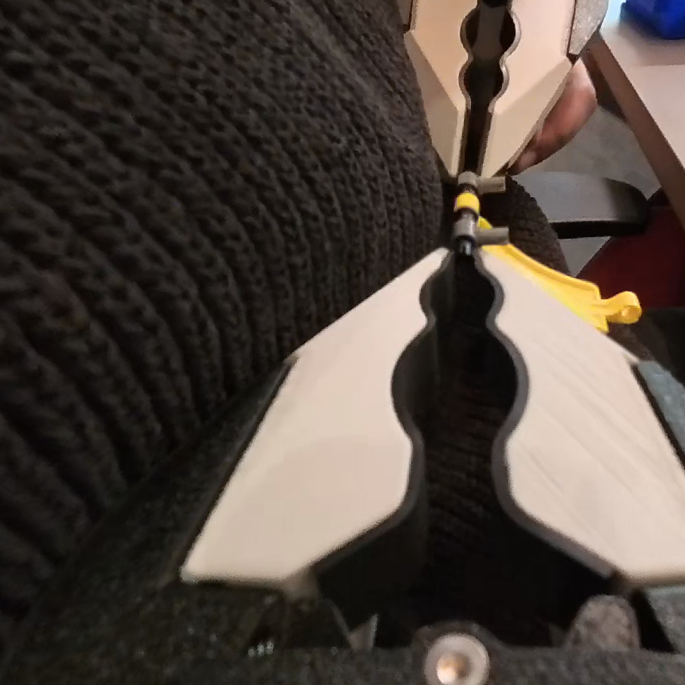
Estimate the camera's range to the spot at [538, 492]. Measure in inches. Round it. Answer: 3 in
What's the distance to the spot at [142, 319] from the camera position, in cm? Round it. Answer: 9 cm
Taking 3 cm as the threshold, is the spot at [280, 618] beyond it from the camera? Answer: yes
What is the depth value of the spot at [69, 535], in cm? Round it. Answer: 8 cm
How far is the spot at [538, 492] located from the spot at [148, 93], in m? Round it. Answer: 0.08 m
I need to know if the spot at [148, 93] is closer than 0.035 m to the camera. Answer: no
